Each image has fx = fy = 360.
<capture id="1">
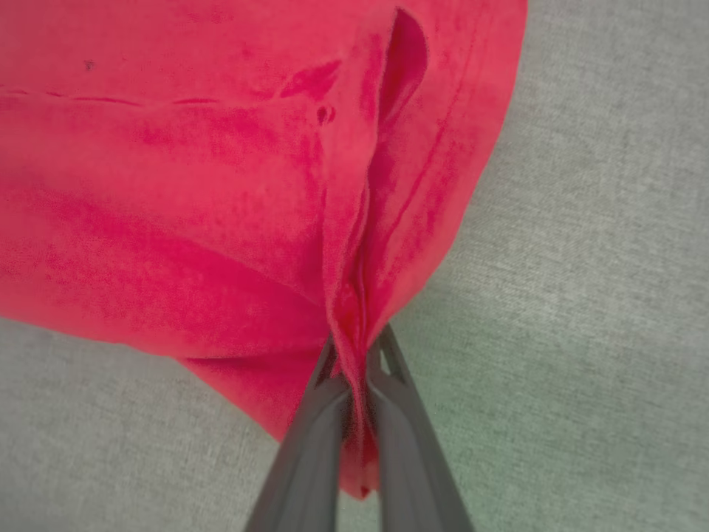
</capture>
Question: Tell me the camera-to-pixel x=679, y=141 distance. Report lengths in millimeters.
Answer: 134

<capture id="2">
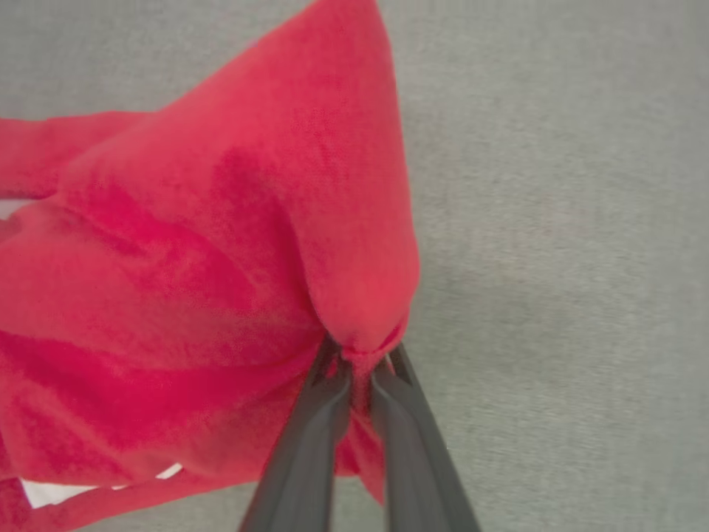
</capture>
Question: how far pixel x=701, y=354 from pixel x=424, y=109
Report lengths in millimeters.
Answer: 196

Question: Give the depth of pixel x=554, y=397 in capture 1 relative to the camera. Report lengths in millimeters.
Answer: 123

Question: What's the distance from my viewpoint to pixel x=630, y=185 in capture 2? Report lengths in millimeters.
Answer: 204

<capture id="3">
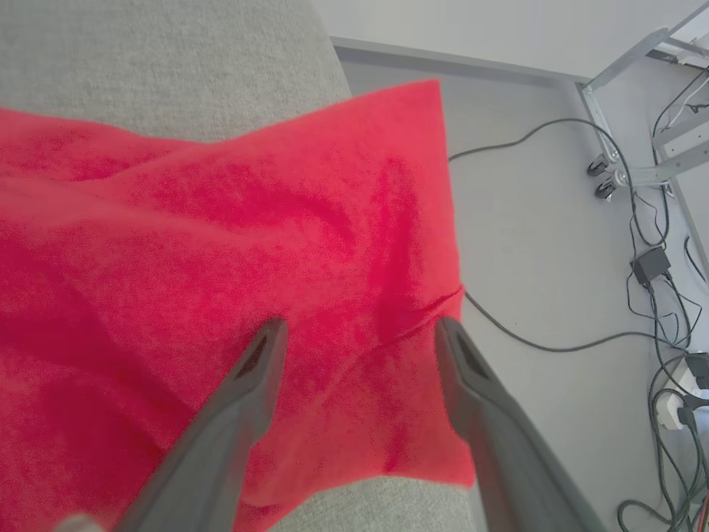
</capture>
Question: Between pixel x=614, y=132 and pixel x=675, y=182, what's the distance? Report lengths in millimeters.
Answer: 180

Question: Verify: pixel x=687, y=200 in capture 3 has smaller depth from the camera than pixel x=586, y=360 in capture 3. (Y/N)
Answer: N.

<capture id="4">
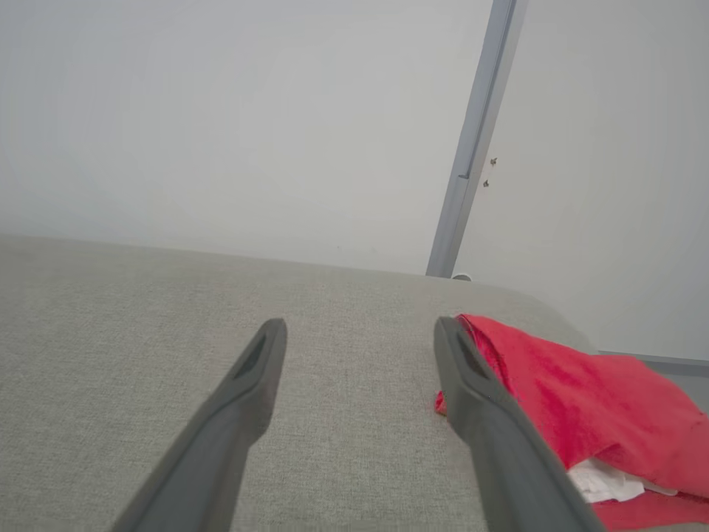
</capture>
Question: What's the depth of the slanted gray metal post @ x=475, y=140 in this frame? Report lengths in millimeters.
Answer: 607

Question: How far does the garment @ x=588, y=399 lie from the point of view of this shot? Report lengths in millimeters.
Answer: 263

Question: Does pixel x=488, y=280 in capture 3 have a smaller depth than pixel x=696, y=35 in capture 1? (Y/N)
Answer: N.

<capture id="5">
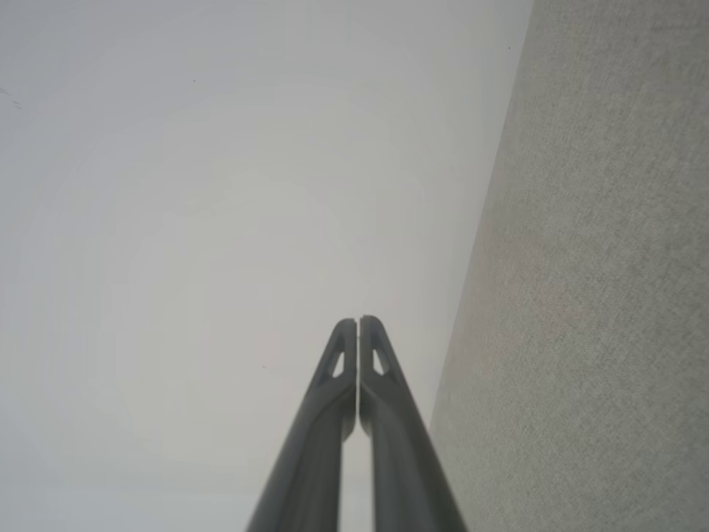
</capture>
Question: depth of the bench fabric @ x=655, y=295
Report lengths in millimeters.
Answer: 158

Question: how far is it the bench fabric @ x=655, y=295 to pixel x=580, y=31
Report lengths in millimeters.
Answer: 174

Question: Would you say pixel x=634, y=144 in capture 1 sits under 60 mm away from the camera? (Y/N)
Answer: N.

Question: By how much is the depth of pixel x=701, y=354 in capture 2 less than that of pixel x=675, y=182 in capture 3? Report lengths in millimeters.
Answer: 650

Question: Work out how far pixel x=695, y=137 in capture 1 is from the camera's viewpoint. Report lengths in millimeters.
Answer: 134

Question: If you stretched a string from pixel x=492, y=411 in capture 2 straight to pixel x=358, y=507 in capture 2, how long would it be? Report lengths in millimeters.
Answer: 76

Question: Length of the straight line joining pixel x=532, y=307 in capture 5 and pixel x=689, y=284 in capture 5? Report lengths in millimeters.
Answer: 125

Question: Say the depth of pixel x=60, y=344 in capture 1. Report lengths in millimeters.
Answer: 140

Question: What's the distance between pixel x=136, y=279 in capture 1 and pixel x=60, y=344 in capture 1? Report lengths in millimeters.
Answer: 47

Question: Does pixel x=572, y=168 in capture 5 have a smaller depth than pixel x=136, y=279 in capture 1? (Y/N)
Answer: N.

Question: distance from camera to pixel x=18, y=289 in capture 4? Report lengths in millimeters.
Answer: 326

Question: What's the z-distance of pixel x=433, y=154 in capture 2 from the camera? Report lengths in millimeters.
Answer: 193

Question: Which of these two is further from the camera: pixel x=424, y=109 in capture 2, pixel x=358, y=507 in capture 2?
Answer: pixel x=424, y=109 in capture 2

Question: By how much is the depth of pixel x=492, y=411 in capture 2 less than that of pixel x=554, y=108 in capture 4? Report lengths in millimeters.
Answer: 430

